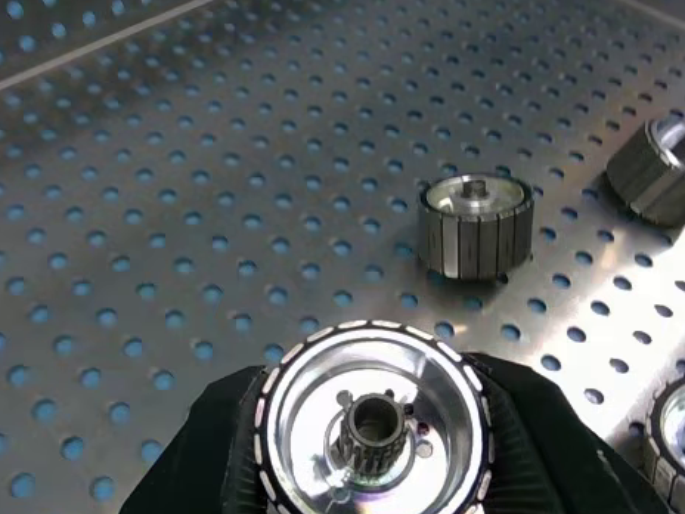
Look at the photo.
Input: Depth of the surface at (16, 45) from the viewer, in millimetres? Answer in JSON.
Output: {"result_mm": 240}
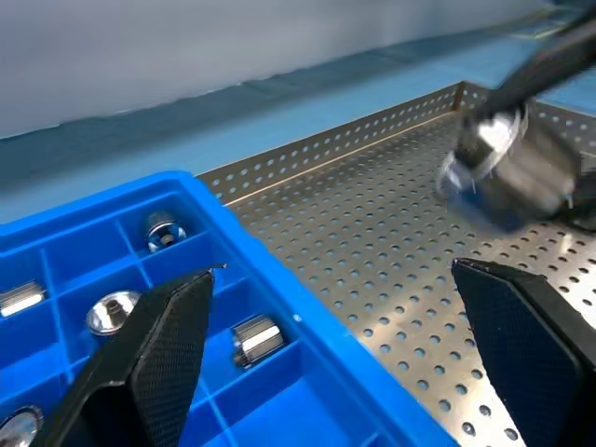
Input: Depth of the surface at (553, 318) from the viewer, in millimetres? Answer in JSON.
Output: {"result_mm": 65}
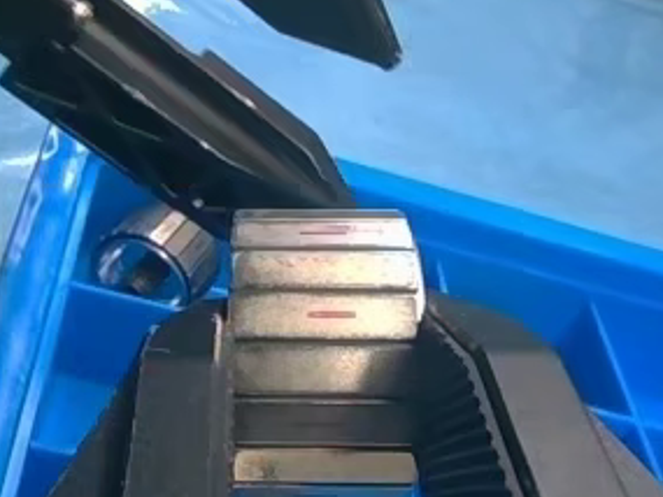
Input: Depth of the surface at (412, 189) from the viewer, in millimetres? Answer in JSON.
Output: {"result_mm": 275}
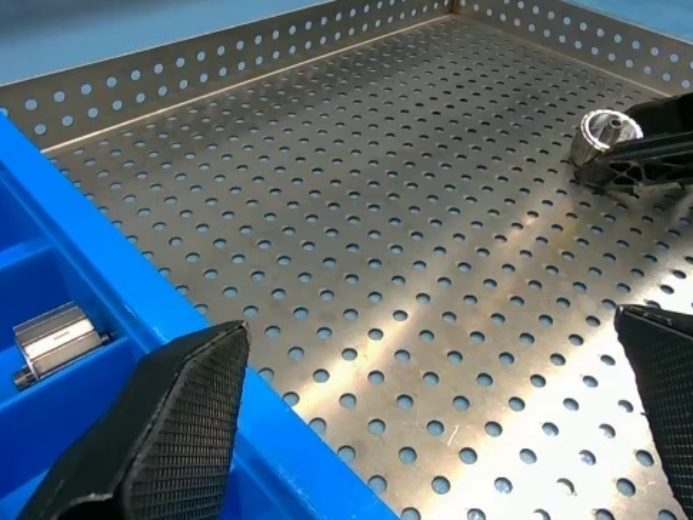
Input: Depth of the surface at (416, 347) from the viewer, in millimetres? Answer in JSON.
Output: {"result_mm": 224}
